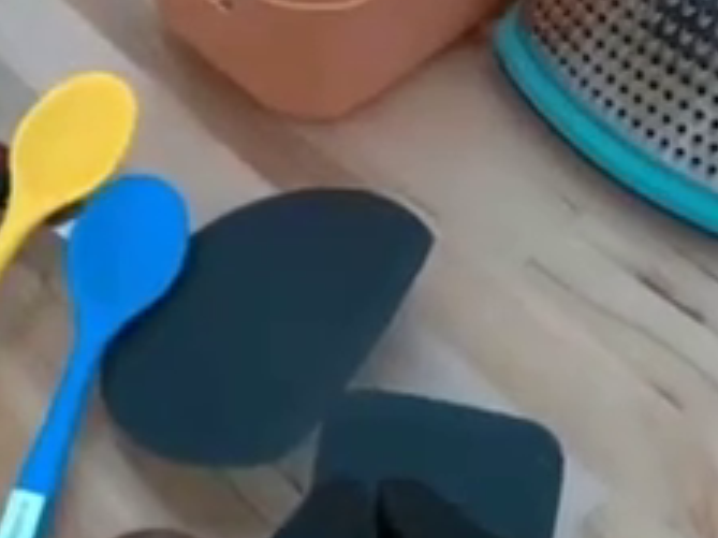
Input: Please compute the straight-line distance between the point at (387,201) and the point at (127,307). [cm] Number only.
Output: 10.5
Input: Tell me the depth offset from the point at (127,307) to the point at (188,91). [cm] Number only.
Output: 8.7
Input: depth check: the point at (387,201) beyond the point at (494,69)? Write 1 for yes and 0 for no.
Output: 0
